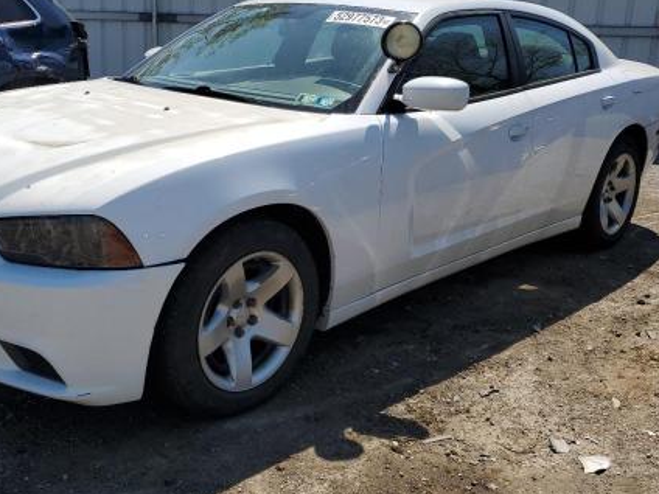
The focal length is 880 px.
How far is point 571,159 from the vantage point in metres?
5.04

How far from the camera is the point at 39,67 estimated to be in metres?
6.70

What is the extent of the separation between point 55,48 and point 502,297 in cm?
413

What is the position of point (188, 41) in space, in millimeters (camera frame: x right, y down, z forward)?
(-755, -1107, 4686)

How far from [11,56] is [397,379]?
431 cm

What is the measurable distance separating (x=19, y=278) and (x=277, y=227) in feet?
3.19

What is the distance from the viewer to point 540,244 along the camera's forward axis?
19.7ft

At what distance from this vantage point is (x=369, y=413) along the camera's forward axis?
3523 millimetres

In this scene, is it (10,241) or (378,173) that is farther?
(378,173)

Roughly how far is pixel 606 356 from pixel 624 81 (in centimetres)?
205

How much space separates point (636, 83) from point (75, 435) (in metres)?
4.13

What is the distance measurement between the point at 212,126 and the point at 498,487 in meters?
1.69

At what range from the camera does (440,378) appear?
3900mm

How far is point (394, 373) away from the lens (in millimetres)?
3904

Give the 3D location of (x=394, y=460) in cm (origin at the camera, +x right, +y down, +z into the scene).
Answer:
(23, 76, 320)

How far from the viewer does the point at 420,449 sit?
3.29m

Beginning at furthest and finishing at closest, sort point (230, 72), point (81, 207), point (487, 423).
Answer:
point (230, 72) > point (487, 423) > point (81, 207)

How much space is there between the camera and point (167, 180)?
2935mm

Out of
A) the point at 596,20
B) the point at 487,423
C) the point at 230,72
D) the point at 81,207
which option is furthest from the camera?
the point at 596,20

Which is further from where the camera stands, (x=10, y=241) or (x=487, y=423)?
(x=487, y=423)

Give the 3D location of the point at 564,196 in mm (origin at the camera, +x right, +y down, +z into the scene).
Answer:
(1334, -289, 5132)

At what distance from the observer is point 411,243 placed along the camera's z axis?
3948mm
